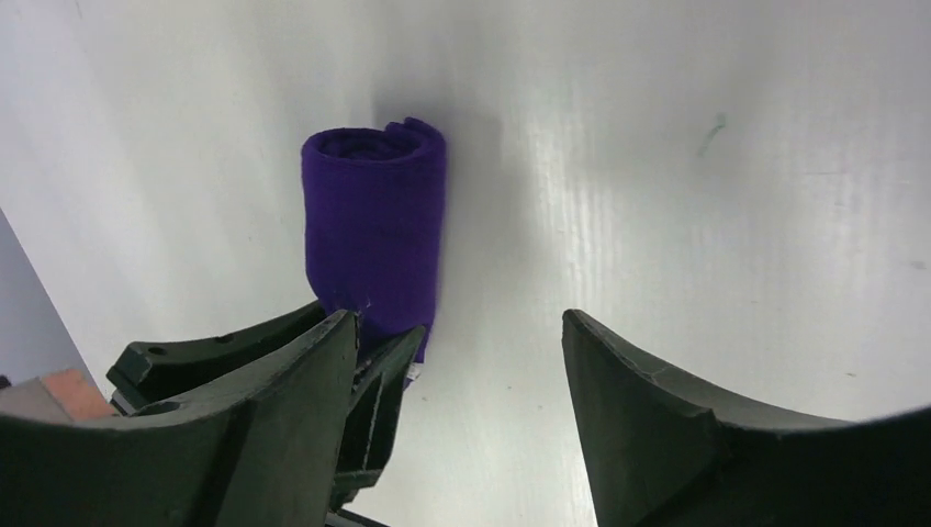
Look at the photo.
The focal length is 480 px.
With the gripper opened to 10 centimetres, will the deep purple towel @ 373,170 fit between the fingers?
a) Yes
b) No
a

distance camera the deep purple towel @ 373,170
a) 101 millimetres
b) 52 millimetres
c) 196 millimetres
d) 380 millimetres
c

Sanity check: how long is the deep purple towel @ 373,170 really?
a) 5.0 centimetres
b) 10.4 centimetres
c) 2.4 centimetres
b

